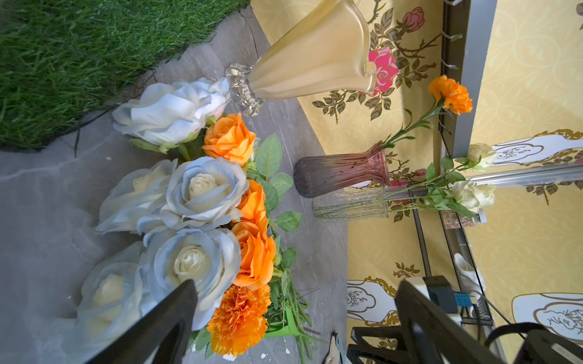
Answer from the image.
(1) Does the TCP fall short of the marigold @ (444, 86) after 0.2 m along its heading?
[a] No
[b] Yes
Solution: b
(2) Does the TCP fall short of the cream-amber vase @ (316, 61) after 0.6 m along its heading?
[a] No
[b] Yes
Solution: a
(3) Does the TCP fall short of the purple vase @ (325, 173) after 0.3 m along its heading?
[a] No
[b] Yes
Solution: b
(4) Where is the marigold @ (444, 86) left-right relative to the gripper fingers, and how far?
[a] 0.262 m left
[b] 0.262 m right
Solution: b
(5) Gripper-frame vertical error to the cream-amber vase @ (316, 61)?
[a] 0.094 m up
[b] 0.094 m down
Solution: a
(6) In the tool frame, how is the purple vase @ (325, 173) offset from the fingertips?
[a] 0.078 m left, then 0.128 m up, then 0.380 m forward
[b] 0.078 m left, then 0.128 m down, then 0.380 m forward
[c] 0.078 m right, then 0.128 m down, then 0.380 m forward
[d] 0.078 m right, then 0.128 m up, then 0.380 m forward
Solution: c
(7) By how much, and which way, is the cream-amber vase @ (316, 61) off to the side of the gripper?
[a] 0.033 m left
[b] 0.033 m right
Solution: b
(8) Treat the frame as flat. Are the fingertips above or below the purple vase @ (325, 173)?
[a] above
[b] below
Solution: b
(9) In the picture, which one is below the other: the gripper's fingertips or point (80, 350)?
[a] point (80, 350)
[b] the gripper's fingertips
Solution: a
